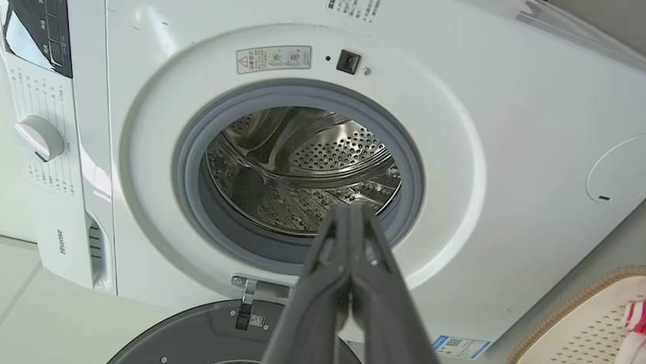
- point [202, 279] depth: 65.0 cm.
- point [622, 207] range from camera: 51.6 cm.
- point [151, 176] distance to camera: 52.9 cm.
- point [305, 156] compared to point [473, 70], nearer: Point [473, 70].
